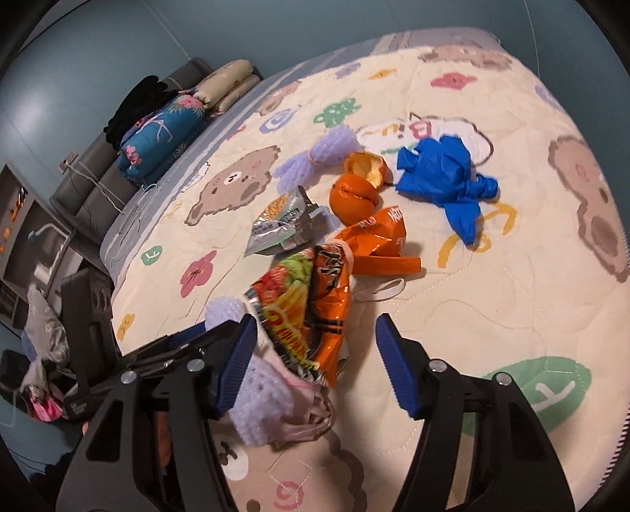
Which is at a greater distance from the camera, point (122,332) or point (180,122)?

Point (180,122).

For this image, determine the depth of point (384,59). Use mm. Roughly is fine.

Approximately 438 mm.

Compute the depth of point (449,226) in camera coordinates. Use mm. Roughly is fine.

Approximately 176 mm.

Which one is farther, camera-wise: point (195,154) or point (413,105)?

Point (195,154).

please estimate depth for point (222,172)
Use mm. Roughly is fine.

Approximately 508 mm.

